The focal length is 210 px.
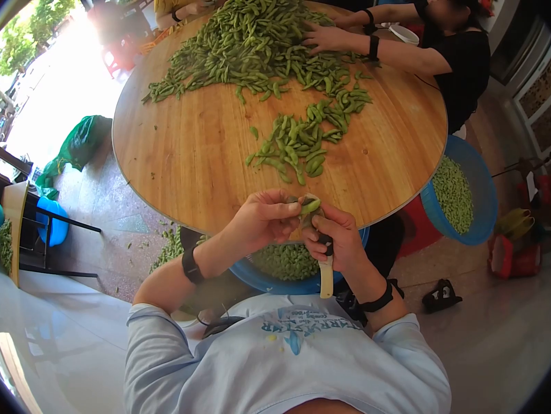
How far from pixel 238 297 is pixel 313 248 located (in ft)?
0.992

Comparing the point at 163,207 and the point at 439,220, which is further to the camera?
the point at 439,220

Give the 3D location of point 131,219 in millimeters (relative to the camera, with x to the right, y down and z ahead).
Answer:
(-989, 93, 1207)

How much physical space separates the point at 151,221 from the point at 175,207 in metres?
0.969

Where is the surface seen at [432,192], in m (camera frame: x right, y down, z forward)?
(0.479, -0.039, 0.512)

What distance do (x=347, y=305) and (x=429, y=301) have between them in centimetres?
98.1

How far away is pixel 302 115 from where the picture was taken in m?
0.458

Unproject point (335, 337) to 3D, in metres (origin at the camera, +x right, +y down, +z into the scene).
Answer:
(0.085, 0.186, 0.251)

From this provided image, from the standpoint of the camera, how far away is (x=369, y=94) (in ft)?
1.531

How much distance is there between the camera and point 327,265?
0.323m

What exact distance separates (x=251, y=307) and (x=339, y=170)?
1.146 ft

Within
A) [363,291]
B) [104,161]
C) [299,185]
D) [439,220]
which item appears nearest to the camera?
[363,291]

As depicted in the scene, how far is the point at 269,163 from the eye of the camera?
1.387 feet

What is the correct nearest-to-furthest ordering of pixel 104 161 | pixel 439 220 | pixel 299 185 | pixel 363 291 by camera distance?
1. pixel 363 291
2. pixel 299 185
3. pixel 439 220
4. pixel 104 161

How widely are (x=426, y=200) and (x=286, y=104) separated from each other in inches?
21.23

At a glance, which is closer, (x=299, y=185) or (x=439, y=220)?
(x=299, y=185)

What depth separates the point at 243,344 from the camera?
0.232 metres

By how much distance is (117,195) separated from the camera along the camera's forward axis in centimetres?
125.7

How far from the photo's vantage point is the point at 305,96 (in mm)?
472

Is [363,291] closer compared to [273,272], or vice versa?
[363,291]

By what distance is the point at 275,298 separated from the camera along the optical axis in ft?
1.416

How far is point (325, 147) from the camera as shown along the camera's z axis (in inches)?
16.90

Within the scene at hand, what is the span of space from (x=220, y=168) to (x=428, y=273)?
128.3 cm
